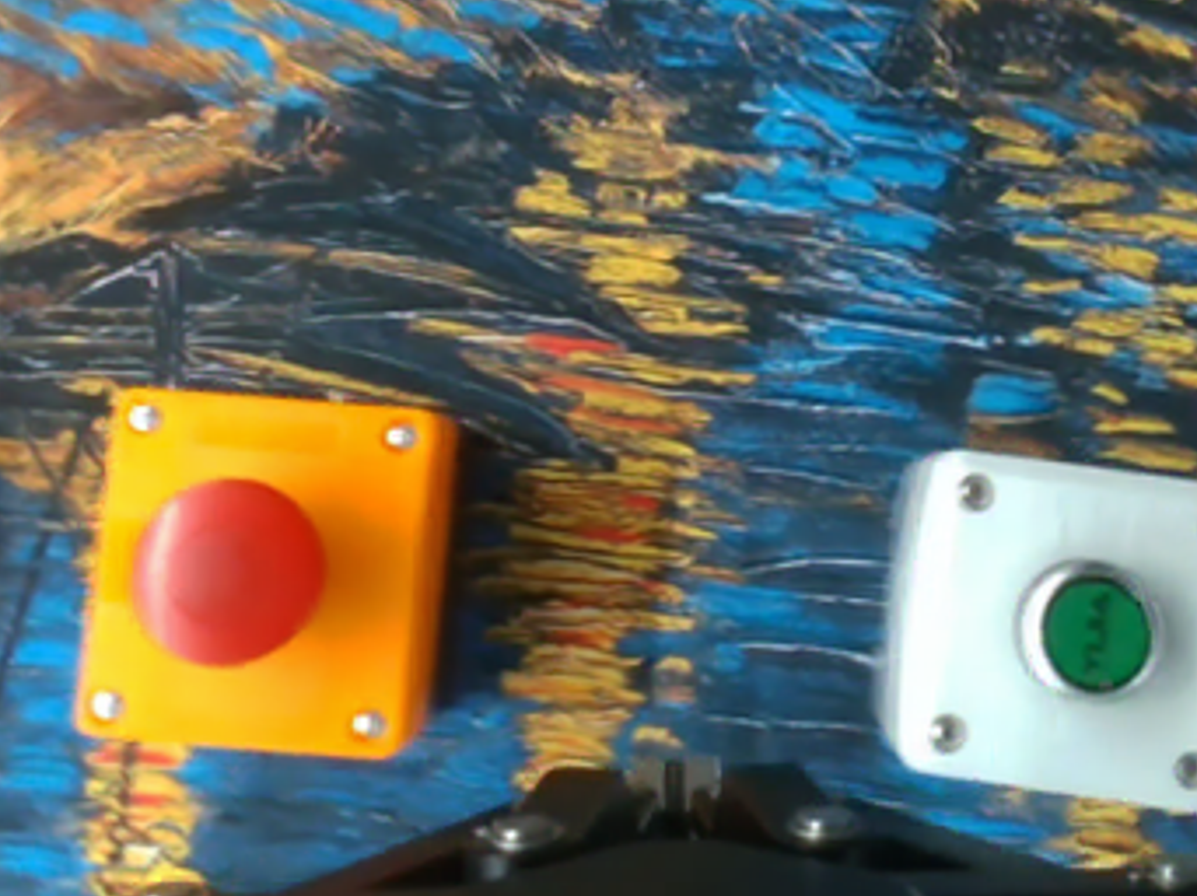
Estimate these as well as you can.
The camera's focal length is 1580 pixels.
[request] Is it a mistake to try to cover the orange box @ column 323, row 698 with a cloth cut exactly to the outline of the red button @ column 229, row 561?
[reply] yes
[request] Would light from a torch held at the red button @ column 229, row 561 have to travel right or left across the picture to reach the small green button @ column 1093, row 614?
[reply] right
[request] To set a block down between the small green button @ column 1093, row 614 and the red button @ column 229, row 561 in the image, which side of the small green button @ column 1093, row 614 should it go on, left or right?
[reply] left
